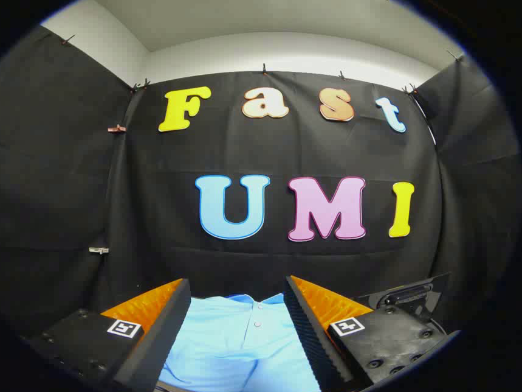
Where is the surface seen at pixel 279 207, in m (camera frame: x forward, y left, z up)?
(0.854, -0.082, -0.055)

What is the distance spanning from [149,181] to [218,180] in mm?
374

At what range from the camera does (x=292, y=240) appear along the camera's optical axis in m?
0.826

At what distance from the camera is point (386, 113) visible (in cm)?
90.2

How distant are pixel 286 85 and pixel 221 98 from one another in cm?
37.4

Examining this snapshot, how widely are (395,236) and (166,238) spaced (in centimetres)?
111.1

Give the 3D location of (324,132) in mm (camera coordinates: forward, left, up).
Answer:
(899, -319, 353)

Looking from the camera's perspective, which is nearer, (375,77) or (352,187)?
(352,187)

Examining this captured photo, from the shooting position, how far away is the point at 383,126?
89.0 centimetres

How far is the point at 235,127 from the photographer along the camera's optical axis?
0.922 meters

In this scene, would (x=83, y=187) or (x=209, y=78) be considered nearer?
(x=83, y=187)

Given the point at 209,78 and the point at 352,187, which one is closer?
the point at 352,187

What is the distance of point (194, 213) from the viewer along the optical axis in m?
0.863

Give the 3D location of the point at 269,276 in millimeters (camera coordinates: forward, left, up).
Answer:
(802, -42, -396)

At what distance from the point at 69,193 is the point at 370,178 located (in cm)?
142.6

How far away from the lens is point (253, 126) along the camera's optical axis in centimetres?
91.9

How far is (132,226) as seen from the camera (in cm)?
86.6

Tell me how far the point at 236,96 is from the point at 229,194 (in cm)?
61.9

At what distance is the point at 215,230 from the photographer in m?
0.848

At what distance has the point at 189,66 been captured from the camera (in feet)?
3.370

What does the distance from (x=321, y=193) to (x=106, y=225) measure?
43.17 inches
